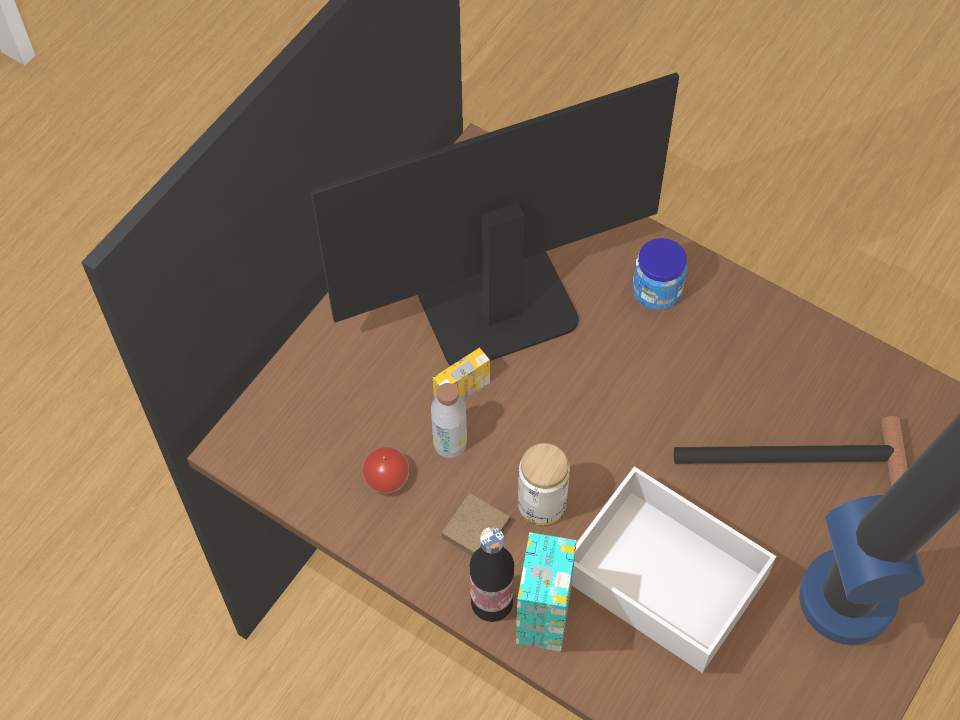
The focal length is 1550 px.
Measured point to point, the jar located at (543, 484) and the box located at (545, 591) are eighteen centimetres apart.
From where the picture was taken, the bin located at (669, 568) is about two hundred twenty-two centimetres away.
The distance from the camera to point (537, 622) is two hundred eight centimetres.
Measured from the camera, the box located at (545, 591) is two hundred two centimetres away.
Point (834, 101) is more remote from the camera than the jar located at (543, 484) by one hundred fifty-five centimetres.
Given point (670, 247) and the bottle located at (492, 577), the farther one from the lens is point (670, 247).
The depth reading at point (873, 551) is one hundred ninety-seven centimetres.
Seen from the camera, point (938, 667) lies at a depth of three hundred centimetres.
